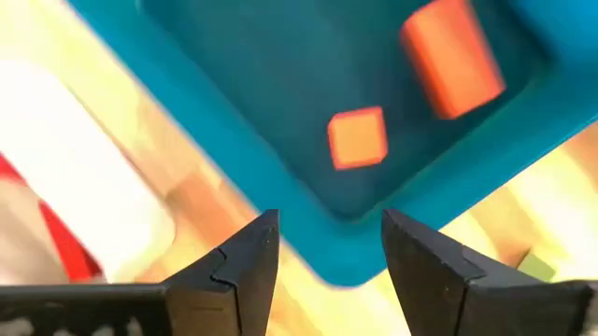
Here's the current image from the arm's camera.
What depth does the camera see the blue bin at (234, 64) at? Close to 0.215 m.
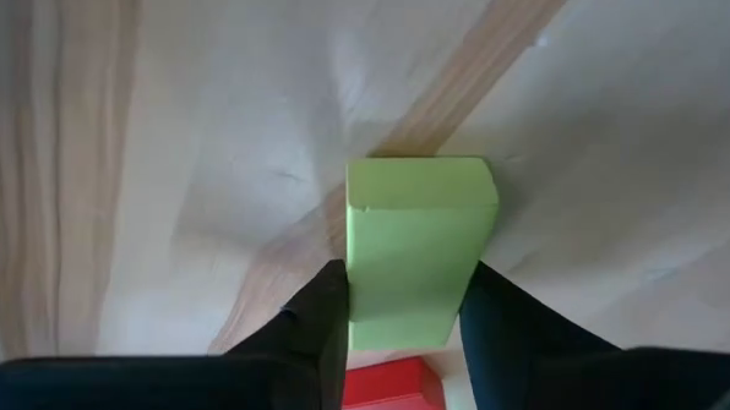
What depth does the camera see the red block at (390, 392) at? Close to 0.152 m.
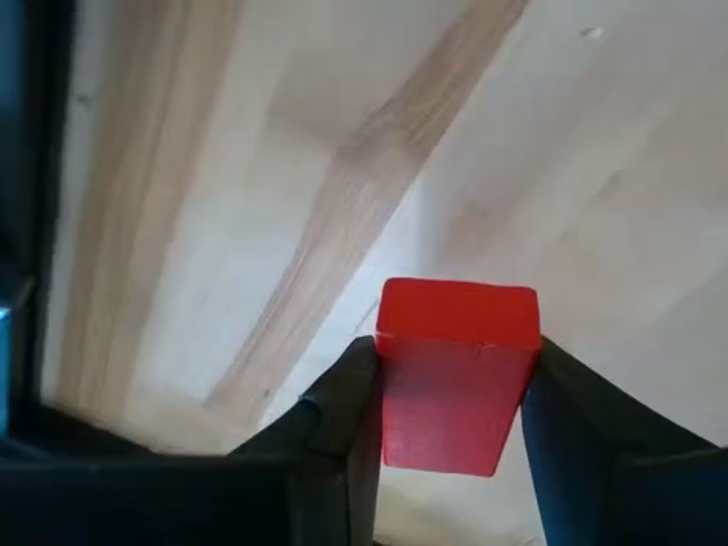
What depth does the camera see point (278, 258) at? Close to 0.163 m.
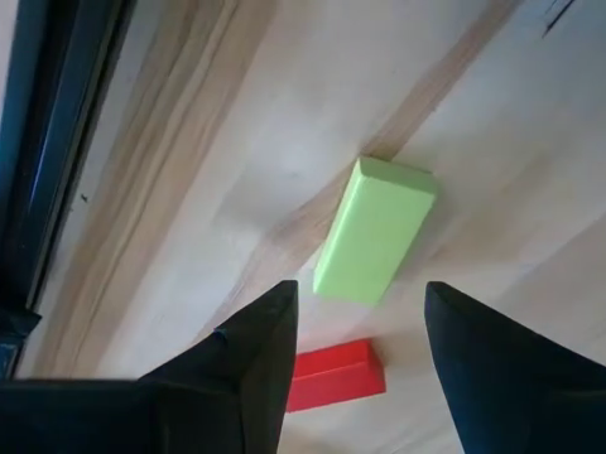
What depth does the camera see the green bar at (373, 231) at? Close to 0.151 m.
